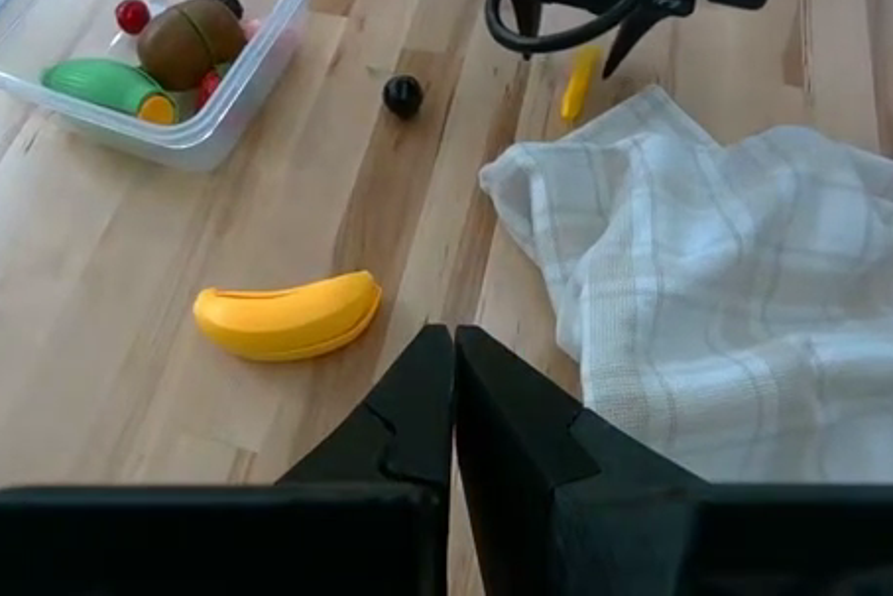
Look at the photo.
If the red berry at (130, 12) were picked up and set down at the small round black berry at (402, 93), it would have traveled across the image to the right.
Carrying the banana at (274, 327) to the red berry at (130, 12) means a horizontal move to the left in the frame.
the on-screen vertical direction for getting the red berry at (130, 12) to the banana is down
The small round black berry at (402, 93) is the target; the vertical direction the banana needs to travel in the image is up.
